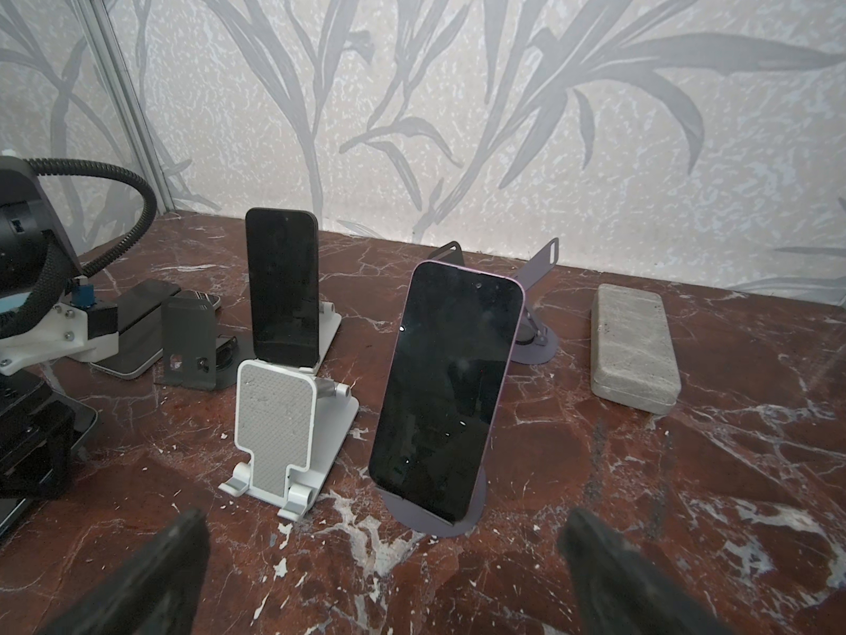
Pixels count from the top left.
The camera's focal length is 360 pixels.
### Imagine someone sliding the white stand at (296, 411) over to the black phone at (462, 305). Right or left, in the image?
Right

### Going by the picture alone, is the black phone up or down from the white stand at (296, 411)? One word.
Up

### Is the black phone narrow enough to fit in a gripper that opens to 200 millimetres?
Yes

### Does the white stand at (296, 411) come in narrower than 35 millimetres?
No

